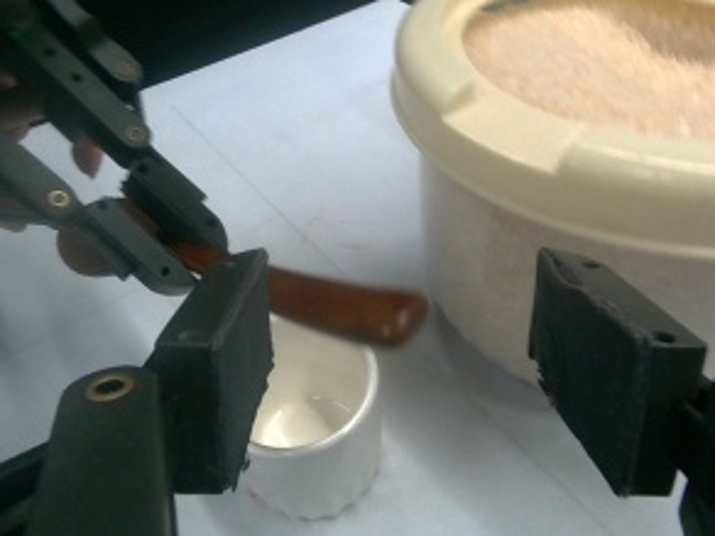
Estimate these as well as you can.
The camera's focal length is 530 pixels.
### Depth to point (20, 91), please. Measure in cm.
18.4

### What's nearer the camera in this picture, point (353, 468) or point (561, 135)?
point (561, 135)

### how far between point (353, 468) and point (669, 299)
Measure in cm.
12.7

